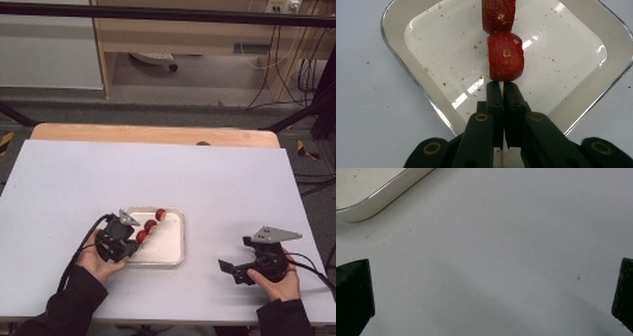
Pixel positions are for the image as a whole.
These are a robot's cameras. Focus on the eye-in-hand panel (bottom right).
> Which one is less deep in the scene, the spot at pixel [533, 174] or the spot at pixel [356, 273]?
the spot at pixel [356, 273]
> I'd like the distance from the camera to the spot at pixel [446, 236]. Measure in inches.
6.0 inches
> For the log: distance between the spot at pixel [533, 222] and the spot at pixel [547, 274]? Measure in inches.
1.4 inches
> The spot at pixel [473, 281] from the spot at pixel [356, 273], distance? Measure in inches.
2.6 inches
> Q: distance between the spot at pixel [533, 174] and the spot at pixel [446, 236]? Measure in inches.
2.9 inches
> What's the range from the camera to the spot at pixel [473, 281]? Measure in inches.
5.2 inches
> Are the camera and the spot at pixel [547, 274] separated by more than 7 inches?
no
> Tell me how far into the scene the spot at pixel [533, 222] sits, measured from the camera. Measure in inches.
5.8 inches
